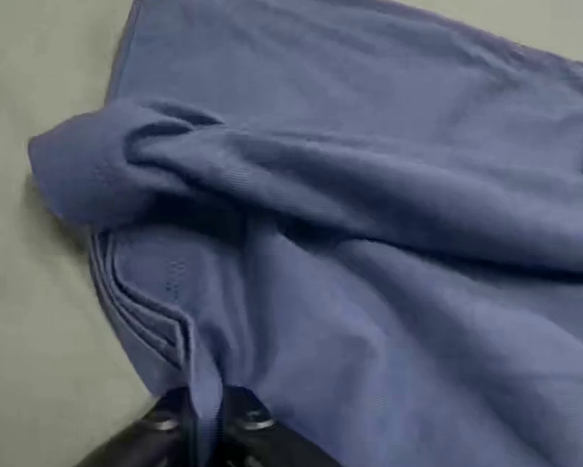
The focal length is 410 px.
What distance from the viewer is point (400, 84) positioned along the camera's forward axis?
23.4 cm

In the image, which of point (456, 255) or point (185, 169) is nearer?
point (185, 169)

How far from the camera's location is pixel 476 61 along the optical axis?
265 millimetres

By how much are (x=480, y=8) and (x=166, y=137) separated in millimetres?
394

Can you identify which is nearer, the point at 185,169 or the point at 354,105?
the point at 185,169

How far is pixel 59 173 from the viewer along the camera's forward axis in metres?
0.142

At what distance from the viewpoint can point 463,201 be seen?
17.7cm

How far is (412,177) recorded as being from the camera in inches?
6.76

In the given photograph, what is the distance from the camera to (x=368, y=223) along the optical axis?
0.581ft

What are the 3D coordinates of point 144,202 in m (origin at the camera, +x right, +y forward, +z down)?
(-0.057, 0.154, -0.012)

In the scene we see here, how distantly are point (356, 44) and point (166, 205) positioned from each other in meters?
0.161

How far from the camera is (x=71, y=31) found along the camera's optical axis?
0.181 meters

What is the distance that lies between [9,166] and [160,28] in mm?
108

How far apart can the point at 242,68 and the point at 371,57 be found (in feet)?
0.276

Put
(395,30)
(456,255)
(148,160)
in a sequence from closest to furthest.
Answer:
(148,160), (456,255), (395,30)

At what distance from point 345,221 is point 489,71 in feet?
0.613

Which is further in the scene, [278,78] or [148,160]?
[278,78]

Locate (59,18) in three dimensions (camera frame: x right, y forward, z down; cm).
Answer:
(-12.7, 18.7, -12.3)

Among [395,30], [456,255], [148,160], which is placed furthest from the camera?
[395,30]

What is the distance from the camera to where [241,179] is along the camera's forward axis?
160mm

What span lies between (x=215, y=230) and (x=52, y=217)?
6.7 centimetres

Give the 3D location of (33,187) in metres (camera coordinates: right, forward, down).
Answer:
(-0.105, 0.146, -0.018)

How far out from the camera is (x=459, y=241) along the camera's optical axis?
182 millimetres
